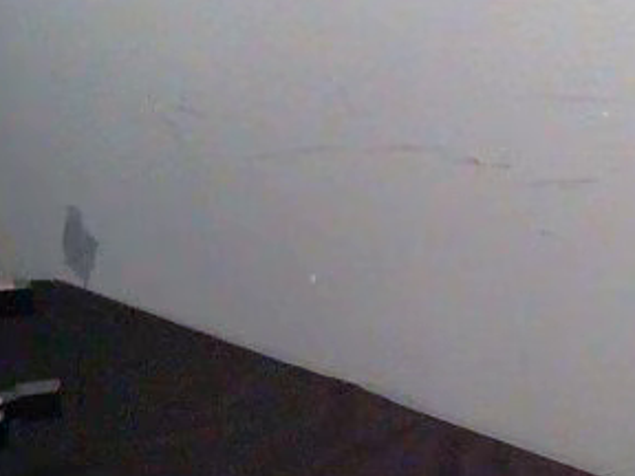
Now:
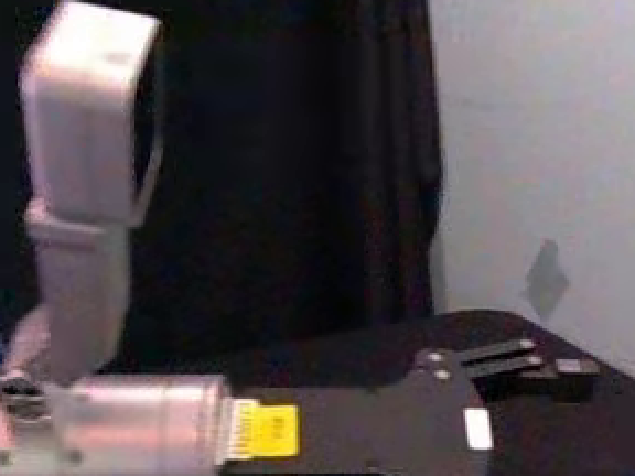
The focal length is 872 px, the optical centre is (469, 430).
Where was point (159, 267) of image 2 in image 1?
out of view
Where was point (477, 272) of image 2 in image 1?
[18, 244]
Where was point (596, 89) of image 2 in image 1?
[74, 60]
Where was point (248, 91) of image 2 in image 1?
out of view
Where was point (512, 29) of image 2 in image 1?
out of view
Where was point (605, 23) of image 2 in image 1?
out of view
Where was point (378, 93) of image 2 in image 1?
out of view
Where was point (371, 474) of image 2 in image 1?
out of view
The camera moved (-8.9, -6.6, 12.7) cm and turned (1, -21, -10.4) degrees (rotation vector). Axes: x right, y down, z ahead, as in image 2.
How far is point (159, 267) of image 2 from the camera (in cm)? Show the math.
Same point in image 1: out of view, so can't triangulate
Depth by eye ≈ 87.8 cm
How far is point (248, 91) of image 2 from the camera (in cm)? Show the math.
Same point in image 1: out of view, so can't triangulate
Depth by eye ≈ 85.2 cm
